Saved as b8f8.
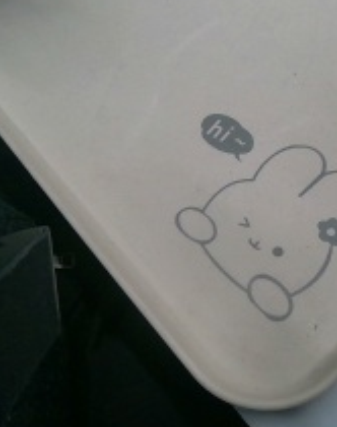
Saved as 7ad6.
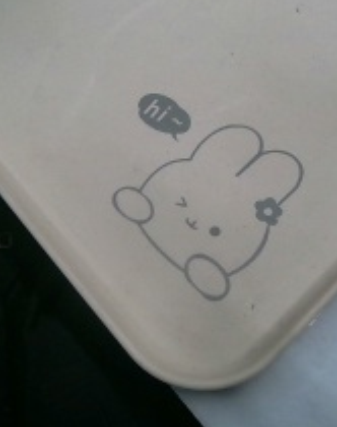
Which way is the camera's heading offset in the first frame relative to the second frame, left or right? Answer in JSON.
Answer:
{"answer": "left"}
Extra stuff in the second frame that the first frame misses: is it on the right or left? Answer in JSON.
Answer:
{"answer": "right"}
